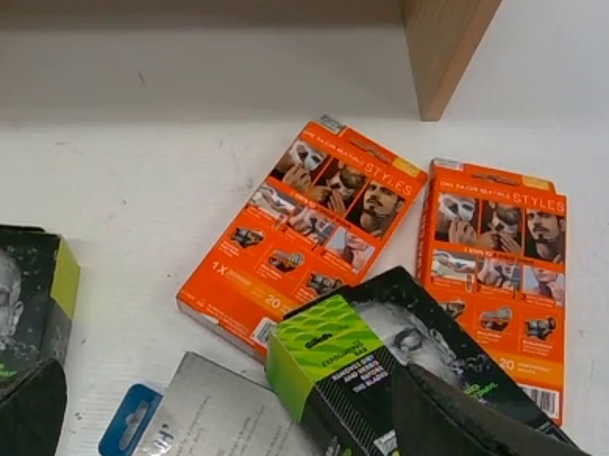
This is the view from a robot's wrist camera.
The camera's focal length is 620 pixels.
Question: In the camera image, which side of the orange pack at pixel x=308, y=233, left or right, is the one farther from the gripper?
Answer: Right.

Question: Which direction, right or left, would the orange pack travel in this view if relocated farther from the gripper on the same side?
Answer: Right.

